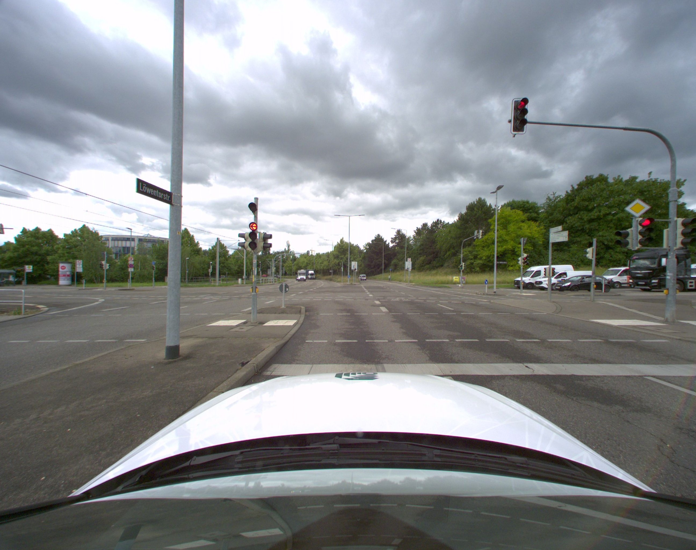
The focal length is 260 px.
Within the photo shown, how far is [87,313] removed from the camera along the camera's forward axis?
11077 millimetres

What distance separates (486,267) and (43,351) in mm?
54133

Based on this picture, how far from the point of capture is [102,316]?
10.1 metres

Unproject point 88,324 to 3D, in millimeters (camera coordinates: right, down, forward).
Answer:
(-8582, 1631, 8440)

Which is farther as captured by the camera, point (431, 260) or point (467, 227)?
point (431, 260)

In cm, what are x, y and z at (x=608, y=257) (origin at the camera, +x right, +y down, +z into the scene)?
(4068, -256, 4151)

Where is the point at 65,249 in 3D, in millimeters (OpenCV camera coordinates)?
(-57040, -4631, 51670)

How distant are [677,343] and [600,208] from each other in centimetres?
5003

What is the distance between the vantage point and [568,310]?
10.4 meters

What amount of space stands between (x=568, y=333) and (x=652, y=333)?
2076mm

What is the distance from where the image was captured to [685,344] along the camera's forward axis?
217 inches

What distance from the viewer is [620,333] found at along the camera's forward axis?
6.51m

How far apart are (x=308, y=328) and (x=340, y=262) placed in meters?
54.2

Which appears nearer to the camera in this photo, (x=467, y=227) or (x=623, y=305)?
(x=623, y=305)

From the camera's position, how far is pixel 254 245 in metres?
7.96

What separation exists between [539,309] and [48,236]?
279ft

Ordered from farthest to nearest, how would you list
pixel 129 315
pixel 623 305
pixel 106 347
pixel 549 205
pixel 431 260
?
pixel 431 260 > pixel 549 205 > pixel 623 305 > pixel 129 315 > pixel 106 347

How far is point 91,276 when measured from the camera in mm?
44700

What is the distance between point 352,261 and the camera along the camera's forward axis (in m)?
61.7

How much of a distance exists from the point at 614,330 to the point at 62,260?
79128 mm

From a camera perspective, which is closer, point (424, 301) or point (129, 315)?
point (129, 315)

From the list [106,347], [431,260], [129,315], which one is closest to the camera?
[106,347]

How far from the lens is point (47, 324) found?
8.51 m
